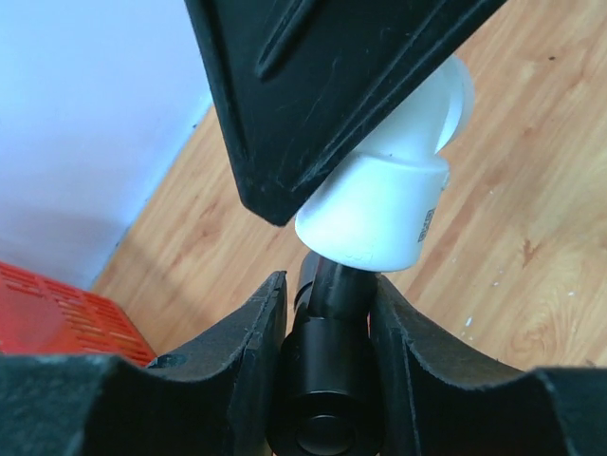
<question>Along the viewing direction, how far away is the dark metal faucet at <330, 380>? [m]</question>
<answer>0.096 m.</answer>
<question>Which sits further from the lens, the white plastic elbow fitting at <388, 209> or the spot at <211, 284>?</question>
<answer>The spot at <211, 284>.</answer>
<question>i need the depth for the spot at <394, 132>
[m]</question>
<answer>0.085 m.</answer>
